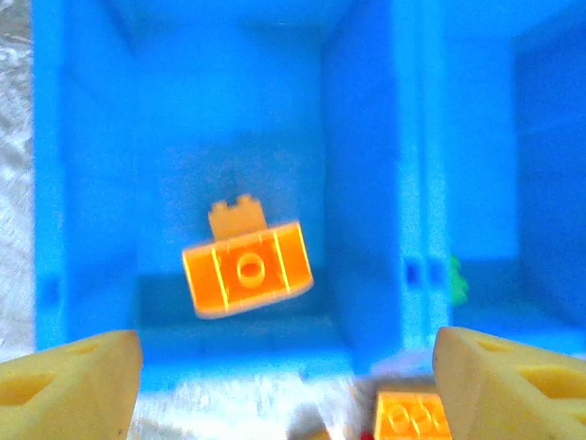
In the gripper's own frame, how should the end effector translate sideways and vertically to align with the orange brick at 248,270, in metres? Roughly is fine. left by 0.02; down by 0.04
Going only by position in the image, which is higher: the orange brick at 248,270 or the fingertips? the orange brick at 248,270
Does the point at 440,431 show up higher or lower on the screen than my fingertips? lower
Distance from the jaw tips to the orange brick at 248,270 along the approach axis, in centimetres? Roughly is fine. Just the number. 9
